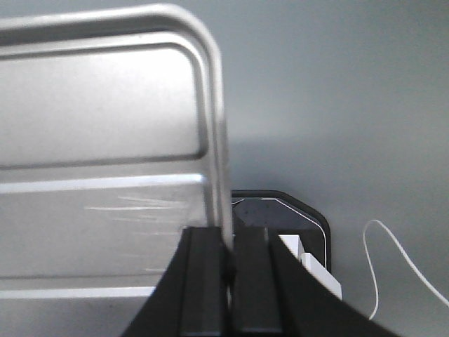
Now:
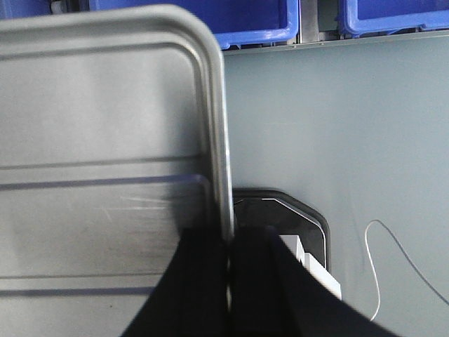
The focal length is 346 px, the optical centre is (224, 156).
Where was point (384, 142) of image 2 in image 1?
[385, 142]
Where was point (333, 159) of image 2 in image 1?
[333, 160]
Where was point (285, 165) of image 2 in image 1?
[285, 165]
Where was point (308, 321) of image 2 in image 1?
on the gripper
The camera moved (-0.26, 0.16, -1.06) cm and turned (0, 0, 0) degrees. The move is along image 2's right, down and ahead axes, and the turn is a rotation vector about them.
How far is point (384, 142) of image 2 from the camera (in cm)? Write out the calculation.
In image 1: (385, 142)
Lens distortion: small
Corrected for the turn = (385, 142) rotated by (0, 0, 0) degrees = (385, 142)
Disparity in x = 385 − 384 = 1 px, too small to triangulate
Depth ≈ 92.7 cm
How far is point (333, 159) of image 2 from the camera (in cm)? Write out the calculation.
In image 1: (333, 160)
Lens distortion: small
Corrected for the turn = (333, 160) rotated by (0, 0, 0) degrees = (333, 160)
Disparity in y = 160 − 159 = 1 px, too small to triangulate
Depth ≈ 93.3 cm
